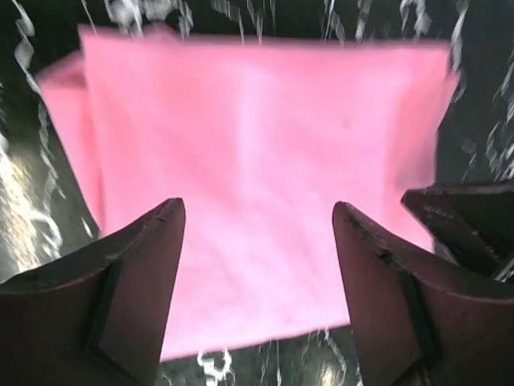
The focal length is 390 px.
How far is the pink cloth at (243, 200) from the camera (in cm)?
26.8
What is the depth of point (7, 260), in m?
0.24
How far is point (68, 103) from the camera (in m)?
0.23
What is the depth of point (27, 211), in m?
0.24
